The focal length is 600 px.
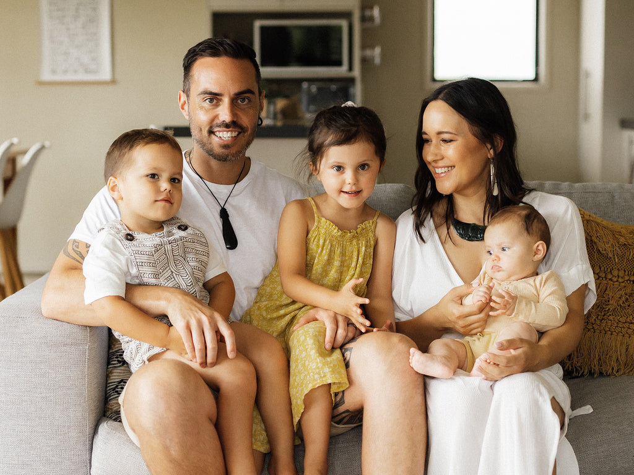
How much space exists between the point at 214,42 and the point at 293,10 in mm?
2924

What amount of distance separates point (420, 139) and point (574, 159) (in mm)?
3977

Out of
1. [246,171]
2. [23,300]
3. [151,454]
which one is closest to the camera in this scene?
[151,454]

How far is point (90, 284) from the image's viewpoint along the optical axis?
1340 millimetres

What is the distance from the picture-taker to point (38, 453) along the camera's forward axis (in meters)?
1.36

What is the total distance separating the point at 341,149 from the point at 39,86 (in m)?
4.13

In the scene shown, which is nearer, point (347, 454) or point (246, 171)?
point (347, 454)

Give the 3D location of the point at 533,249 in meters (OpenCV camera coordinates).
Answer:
(0.54, 0.03, 1.49)

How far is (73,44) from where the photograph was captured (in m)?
4.82

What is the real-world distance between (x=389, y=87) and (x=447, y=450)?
4.15 metres

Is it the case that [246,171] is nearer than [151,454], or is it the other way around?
[151,454]

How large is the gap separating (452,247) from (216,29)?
359 cm

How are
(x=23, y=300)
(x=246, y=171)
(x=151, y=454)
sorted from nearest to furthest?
(x=151, y=454), (x=23, y=300), (x=246, y=171)

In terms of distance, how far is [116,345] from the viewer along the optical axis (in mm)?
1539

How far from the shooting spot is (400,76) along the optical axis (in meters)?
5.03

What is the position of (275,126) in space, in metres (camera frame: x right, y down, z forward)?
(-0.22, -0.60, 3.25)

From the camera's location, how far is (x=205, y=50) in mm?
1698

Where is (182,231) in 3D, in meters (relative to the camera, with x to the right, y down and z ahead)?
(-0.34, -0.01, 1.52)

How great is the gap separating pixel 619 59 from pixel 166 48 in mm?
3485

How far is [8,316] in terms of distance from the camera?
1.39 m

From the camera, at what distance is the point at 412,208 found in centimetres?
179

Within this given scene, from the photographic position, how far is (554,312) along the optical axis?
56.9 inches

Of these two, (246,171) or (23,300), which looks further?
(246,171)
